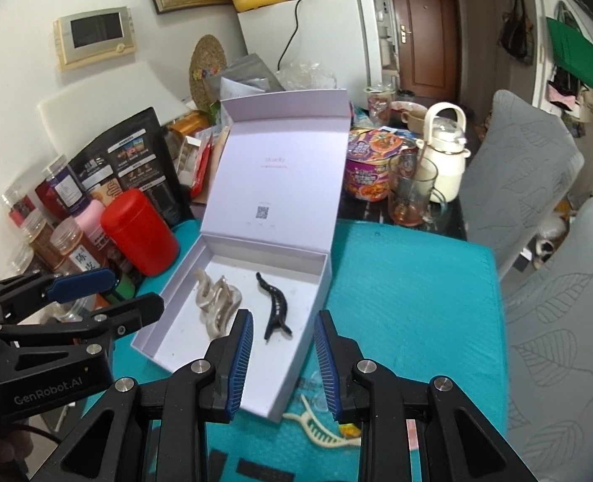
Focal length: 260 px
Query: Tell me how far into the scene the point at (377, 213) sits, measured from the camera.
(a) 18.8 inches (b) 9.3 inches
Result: (a) 18.8 inches
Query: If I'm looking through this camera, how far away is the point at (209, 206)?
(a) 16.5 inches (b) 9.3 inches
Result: (a) 16.5 inches
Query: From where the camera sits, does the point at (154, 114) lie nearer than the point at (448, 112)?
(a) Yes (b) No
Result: (a) Yes
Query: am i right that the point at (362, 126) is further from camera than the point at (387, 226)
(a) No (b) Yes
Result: (b) Yes
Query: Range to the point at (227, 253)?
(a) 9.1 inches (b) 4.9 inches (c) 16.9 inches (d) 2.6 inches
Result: (c) 16.9 inches
